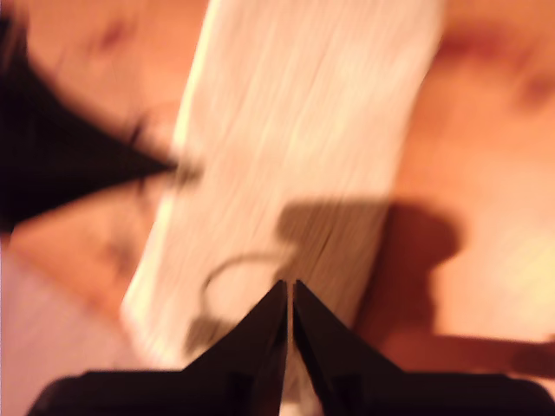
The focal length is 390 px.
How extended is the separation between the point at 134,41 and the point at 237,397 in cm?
30.9

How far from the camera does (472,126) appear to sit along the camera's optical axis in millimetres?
197

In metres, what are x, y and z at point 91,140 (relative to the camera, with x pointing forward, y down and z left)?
(0.185, -0.031, 0.089)

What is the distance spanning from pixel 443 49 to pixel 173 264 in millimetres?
205

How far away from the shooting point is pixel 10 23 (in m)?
0.202

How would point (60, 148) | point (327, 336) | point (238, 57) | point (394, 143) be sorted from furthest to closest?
point (238, 57)
point (394, 143)
point (60, 148)
point (327, 336)

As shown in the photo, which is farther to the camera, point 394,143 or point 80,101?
point 80,101

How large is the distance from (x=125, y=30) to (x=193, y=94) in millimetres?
94

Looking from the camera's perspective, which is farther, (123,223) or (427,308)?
(123,223)

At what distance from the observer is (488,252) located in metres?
0.186

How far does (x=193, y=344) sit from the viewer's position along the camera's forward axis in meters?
0.249

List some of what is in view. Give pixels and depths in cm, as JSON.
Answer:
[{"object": "towel", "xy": [295, 130], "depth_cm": 23.6}]

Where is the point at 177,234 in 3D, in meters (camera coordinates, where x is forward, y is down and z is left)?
(0.263, 0.018, 0.070)

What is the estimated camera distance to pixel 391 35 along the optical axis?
0.724ft

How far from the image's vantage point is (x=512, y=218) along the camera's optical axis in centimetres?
18.4

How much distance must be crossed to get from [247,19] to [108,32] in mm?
128

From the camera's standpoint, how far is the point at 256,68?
10.03 inches

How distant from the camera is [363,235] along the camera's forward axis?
21.0 centimetres
